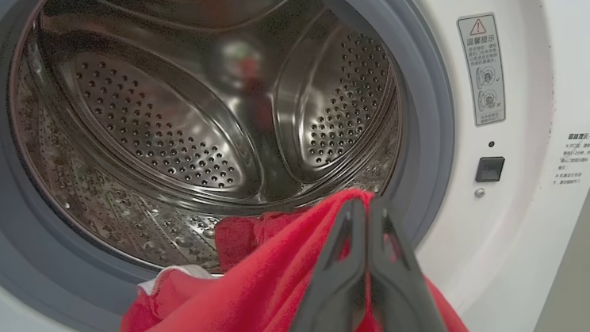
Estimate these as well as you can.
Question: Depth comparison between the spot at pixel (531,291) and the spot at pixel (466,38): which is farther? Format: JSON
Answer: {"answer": "spot at pixel (531,291)"}

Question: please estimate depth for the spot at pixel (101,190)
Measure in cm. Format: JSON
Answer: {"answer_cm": 60.5}

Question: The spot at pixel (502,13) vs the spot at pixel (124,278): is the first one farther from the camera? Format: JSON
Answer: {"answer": false}

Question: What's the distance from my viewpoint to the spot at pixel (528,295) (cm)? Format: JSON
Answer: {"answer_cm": 34.0}

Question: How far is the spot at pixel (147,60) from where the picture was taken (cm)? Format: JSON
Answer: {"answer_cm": 59.7}

